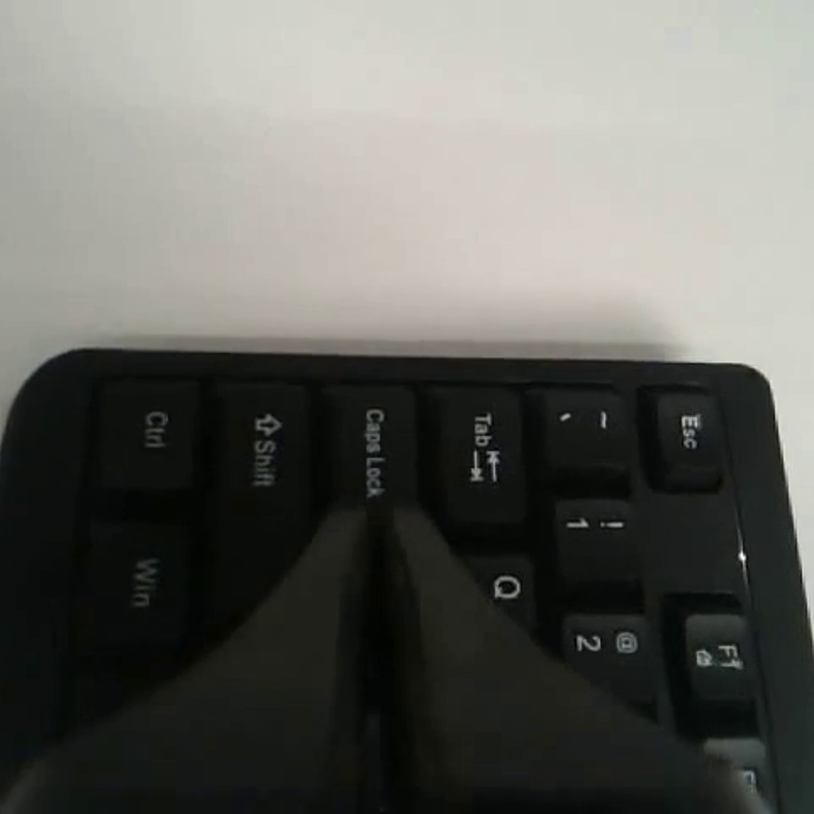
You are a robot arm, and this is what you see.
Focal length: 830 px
Operator: How far ahead of the fingertips, in the direction they point, is the keyboard at pixel (609, 496)?
Robot: 0.03 meters
Operator: What is the lateral distance, with direction, from the gripper tips to the keyboard at pixel (609, 496)?
Robot: right 0.04 meters
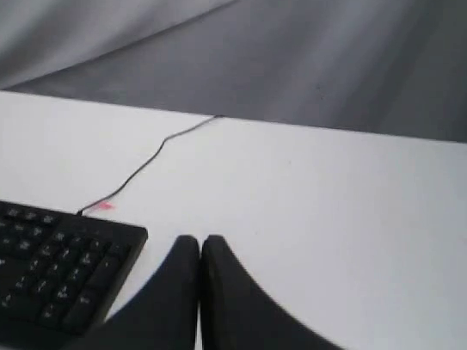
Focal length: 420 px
Operator: How far ahead of the fingertips, in the direction they point, is the keyboard at pixel (20, 277)?
Robot: 0.18 meters
Operator: What is the lateral distance, with direction, from the gripper tips to the keyboard at pixel (20, 277)?
Robot: left 0.14 meters
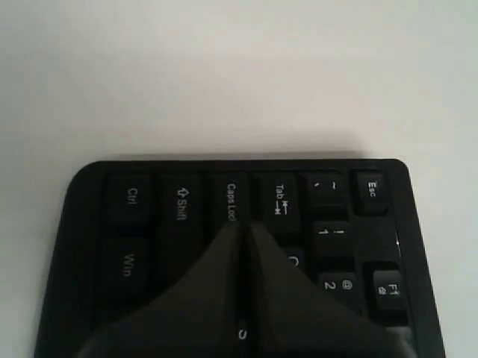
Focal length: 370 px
Operator: How far ahead of the fingertips, in the direction they point, is the keyboard at pixel (340, 216)?
Robot: 0.03 meters
Operator: What is the lateral distance, with direction, from the gripper tips to the keyboard at pixel (340, 216)?
Robot: right 0.04 meters
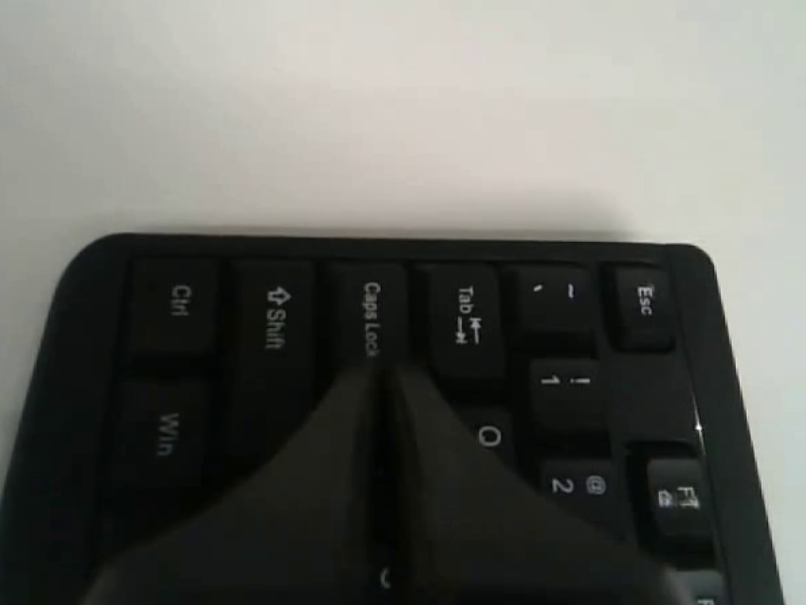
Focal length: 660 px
Operator: What is the lateral distance, with direction, from the gripper tips to the keyboard at pixel (579, 355)?
Robot: right 0.04 meters
